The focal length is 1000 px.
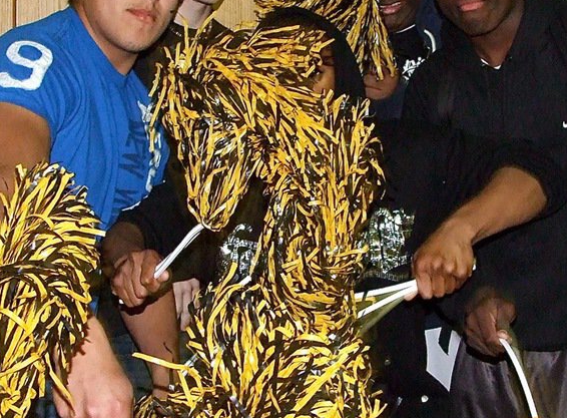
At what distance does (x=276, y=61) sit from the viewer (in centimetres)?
160

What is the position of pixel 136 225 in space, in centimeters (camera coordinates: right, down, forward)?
(-26, 3, 176)

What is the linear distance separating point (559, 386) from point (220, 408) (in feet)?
3.27

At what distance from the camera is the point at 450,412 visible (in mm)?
2123

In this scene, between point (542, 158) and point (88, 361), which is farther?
point (542, 158)

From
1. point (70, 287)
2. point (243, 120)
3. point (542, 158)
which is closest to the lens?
point (70, 287)

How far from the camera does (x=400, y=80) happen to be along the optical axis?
2377mm

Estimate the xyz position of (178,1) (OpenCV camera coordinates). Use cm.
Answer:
(-19, -38, 186)

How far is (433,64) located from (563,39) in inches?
11.0

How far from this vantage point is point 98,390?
1367mm

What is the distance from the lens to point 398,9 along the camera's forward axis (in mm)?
2412

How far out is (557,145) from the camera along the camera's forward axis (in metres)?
2.11

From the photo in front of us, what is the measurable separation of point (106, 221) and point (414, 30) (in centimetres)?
103

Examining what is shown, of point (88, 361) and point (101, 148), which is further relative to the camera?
point (101, 148)

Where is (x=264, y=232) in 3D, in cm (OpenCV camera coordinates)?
(-3, 4, 156)

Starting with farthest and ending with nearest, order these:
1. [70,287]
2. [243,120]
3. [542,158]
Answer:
[542,158] → [243,120] → [70,287]

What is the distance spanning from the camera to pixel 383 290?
5.45 ft

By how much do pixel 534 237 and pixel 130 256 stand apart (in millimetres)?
870

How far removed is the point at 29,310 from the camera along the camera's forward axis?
1.24 m

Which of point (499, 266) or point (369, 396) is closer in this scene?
point (369, 396)

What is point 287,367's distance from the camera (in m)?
1.35

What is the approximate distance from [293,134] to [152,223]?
1.20ft

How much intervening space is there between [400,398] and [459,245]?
0.37 m
